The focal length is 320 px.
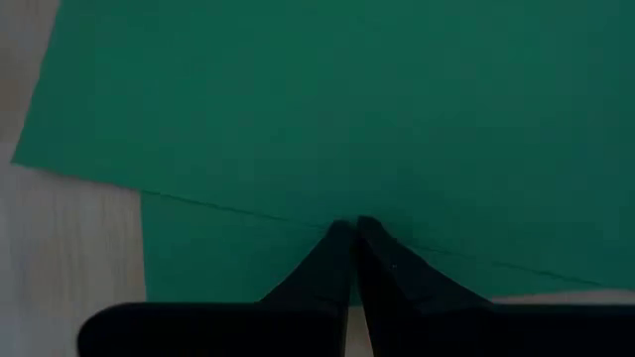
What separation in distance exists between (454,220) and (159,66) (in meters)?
0.12

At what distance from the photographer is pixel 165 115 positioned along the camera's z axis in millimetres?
116

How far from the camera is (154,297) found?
4.47 inches

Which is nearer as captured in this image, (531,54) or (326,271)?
(326,271)

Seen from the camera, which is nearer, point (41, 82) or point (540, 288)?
point (540, 288)

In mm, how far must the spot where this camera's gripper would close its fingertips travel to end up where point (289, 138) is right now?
38

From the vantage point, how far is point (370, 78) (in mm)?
108

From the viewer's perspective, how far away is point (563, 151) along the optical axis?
100 mm

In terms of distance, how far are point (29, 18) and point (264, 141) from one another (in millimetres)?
109

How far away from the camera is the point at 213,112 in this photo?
0.11 metres

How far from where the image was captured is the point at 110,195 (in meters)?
0.12

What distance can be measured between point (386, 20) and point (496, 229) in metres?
0.08

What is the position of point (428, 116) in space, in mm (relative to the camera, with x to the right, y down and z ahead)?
(36, -21, 105)

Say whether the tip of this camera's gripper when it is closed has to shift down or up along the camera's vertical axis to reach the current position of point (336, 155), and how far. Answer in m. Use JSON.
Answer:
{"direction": "up", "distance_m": 0.027}

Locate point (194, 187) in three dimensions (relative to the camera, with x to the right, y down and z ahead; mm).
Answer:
(-43, 3, 114)

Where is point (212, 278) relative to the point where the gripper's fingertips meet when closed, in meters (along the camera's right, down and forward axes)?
(-0.047, 0.016, 0.003)

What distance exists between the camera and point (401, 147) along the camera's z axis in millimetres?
106

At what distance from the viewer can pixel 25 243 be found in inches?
4.75

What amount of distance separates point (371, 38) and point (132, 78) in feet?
0.29

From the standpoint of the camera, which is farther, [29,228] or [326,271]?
[29,228]

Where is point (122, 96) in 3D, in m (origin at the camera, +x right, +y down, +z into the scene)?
(-0.073, -0.031, 0.119)

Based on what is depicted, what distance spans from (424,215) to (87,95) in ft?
0.43

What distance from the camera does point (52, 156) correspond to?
121mm

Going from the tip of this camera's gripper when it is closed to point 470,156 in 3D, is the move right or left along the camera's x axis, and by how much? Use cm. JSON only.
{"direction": "right", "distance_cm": 3.9}

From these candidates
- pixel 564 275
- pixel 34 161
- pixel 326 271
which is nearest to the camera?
pixel 326 271

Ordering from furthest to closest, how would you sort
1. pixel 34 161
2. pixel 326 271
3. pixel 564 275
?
1. pixel 34 161
2. pixel 564 275
3. pixel 326 271
